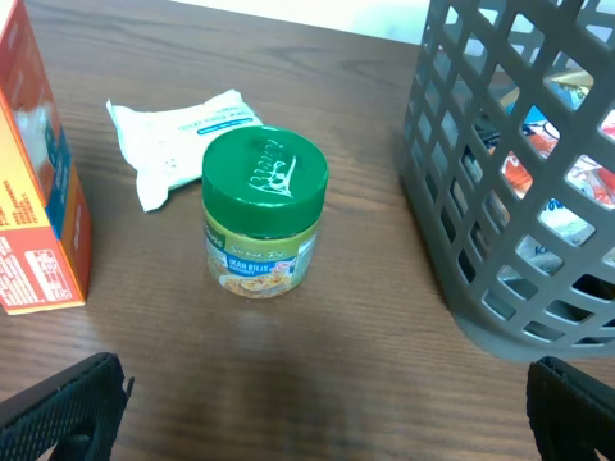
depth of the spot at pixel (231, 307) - 251mm
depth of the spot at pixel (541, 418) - 86mm
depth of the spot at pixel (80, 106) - 364mm
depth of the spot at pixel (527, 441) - 219mm
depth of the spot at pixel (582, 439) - 73mm
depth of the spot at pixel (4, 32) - 156mm
